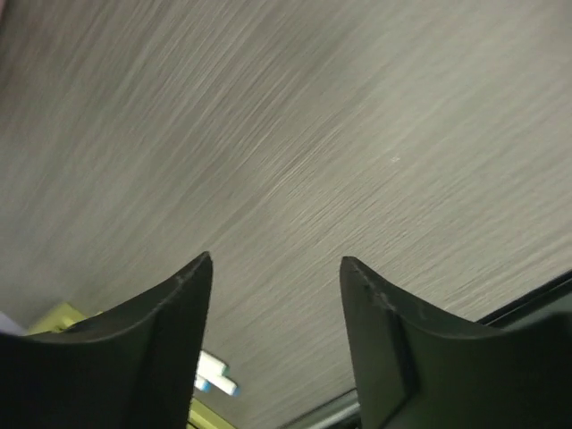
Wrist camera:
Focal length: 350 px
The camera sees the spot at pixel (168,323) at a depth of 89 mm.
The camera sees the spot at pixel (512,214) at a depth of 286 mm.
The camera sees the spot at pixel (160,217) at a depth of 343 mm.
